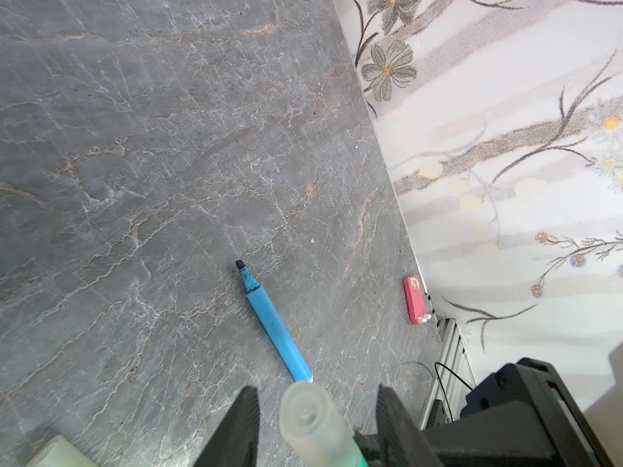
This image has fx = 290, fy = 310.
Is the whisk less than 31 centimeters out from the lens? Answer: I'd need a view that shows the whisk, and this one doesn't.
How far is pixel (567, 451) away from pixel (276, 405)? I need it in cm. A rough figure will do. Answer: 19 centimeters.
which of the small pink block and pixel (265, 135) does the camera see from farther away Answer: The small pink block.
